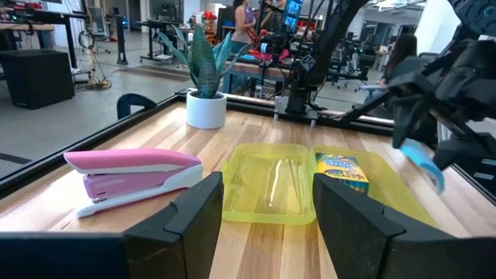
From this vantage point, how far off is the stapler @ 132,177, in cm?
about 32.2 centimeters
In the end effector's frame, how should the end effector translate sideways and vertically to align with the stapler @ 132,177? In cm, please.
16.1 centimeters to the left, 9.8 centimeters down
